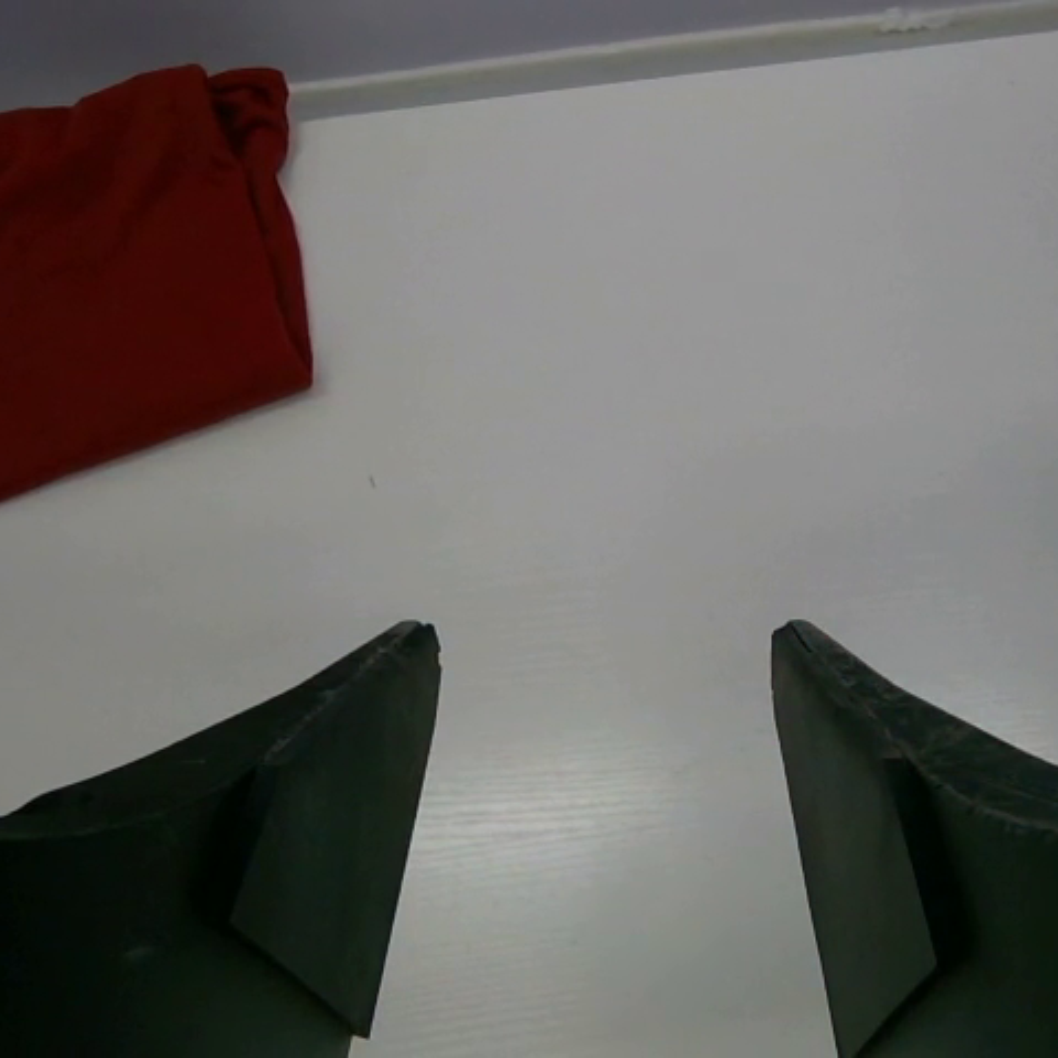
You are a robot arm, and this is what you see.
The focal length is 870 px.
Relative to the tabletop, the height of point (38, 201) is 1.6 inches.
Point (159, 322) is 1.1 inches above the tabletop.
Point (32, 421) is 0.7 inches above the tabletop.
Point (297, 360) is 0.8 inches above the tabletop.
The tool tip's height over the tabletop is 8.8 inches.
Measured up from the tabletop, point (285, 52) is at 0.6 inches.
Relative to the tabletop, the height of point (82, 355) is 1.0 inches.
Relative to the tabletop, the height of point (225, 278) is 1.0 inches.
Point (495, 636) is 0.0 inches above the tabletop.
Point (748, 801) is 0.0 inches above the tabletop.
